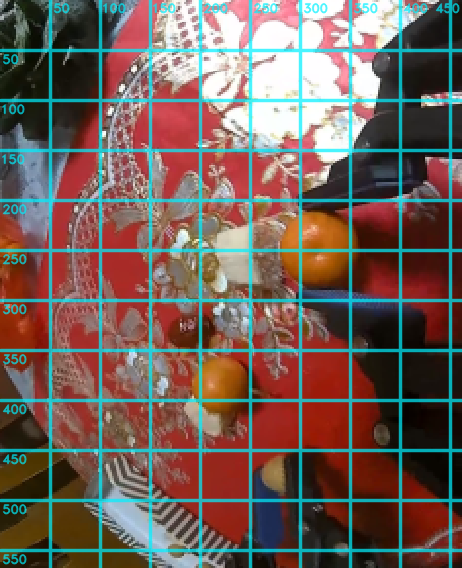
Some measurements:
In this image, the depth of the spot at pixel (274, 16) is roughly 11.6 cm.
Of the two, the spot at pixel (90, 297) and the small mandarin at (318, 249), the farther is the spot at pixel (90, 297).
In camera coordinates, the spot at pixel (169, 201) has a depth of 17.6 cm.
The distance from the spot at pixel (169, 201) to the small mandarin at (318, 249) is 10.6 cm.
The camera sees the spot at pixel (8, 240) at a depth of 27.1 cm.
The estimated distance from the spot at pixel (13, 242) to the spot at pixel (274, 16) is 34.0 cm.
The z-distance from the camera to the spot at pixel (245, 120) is 14.2 cm.
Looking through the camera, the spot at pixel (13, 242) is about 27.3 cm away.
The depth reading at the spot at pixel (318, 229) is 10.8 cm.
